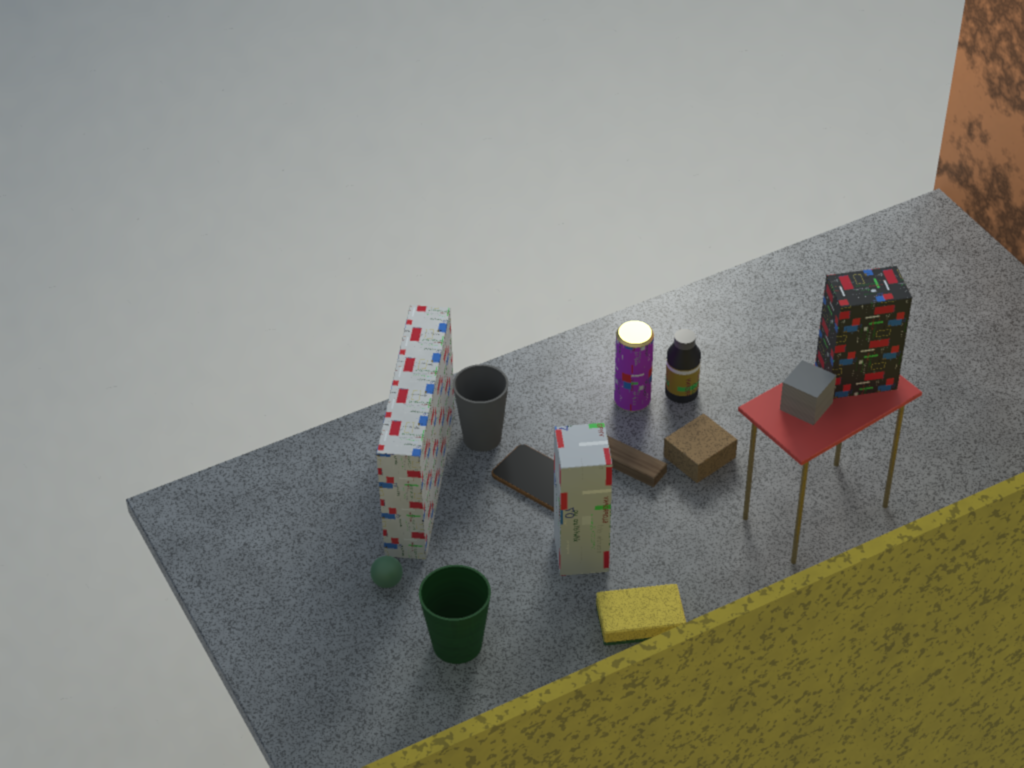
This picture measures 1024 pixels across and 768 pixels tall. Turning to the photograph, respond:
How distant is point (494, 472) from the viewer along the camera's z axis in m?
2.88

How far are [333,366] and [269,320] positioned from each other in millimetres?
204

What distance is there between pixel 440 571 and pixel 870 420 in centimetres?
58.1

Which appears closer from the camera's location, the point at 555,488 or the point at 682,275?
the point at 555,488

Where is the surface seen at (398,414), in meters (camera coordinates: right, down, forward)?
(-0.147, 0.040, 2.688)

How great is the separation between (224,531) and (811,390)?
81.7cm

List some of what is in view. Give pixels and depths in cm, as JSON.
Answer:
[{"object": "cube", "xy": [807, 392], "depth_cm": 261.4}, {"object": "can", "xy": [633, 366], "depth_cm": 290.3}]

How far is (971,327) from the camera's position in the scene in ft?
10.13

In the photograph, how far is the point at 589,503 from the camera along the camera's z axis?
2.66m

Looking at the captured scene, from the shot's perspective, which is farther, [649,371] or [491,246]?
[491,246]

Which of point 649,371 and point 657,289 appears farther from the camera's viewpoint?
point 657,289

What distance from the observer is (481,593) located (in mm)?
2633

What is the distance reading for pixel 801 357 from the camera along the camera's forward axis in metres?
3.05

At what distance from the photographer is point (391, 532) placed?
274.4 centimetres

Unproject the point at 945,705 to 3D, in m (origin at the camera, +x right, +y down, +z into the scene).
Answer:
(0.539, 0.400, 2.578)

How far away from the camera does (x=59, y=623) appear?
3.84 meters

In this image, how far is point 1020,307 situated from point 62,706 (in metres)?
1.81

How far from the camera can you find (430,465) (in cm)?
274.8
